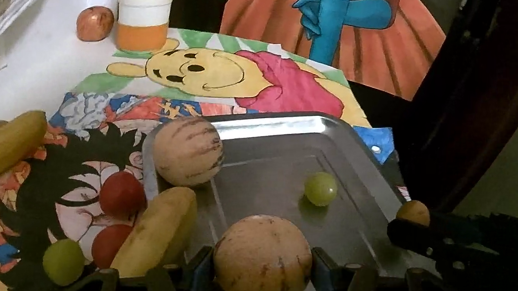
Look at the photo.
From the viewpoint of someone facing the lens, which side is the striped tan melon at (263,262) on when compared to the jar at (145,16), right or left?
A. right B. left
B
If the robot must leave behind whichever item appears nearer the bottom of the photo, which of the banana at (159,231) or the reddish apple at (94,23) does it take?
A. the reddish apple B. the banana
A
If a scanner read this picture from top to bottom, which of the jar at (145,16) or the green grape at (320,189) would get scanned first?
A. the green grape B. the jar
B
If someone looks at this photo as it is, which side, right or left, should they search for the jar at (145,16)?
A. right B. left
B
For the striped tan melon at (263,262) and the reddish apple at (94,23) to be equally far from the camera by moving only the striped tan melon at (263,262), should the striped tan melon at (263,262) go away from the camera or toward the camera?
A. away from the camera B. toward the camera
A
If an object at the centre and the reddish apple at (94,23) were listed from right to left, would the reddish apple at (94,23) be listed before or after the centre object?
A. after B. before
A
